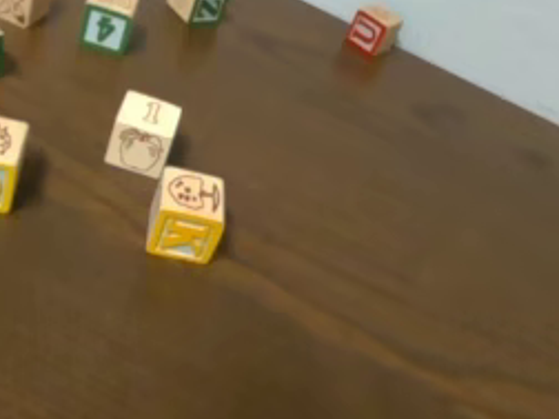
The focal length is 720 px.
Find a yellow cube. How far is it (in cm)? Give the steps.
Position in the image: (187, 209)
Edges: (179, 257), (196, 174)
Span in pixels = √((196 − 179)² + (257 − 174)²) = 85 px
Physical span ≈ 3.9 cm
Distance = focal length × physical span / span in pixels = 720 × 3.9 / 85 = 33.0 cm
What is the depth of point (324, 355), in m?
0.322
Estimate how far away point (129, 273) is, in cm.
32.1
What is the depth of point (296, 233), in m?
0.380
